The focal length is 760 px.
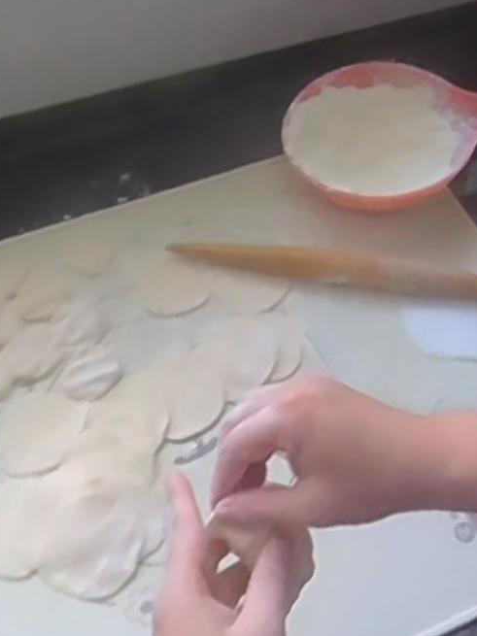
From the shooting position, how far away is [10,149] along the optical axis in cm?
84.7

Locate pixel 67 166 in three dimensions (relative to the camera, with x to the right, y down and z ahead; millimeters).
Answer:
(-187, -169, 865)

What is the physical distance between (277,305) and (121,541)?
0.728ft

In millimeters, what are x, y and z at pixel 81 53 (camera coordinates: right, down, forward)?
(-156, -265, 771)

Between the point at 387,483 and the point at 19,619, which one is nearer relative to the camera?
the point at 387,483

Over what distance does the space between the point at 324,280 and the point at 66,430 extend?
23.9 cm

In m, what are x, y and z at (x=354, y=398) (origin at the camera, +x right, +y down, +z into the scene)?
(0.056, 0.038, 0.365)

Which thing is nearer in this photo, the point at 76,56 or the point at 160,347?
the point at 160,347

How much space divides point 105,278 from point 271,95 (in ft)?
0.98

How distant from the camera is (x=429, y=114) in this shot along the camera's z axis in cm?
70.7

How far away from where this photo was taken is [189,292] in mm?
665

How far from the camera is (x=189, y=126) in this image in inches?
33.52

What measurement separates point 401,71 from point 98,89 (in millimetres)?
318

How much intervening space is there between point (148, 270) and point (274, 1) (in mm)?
318

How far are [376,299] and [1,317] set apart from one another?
313 millimetres

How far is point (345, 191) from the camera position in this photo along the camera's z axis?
643mm

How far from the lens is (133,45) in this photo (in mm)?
781

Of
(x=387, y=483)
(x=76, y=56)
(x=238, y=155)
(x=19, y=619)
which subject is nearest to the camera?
(x=387, y=483)

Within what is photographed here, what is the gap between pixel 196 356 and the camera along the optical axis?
2.067ft

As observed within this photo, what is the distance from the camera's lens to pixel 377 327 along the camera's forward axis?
2.060 ft

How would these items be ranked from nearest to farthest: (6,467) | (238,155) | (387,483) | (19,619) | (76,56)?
(387,483)
(19,619)
(6,467)
(76,56)
(238,155)

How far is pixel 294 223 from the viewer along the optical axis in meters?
0.68

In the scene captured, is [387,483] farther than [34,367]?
No
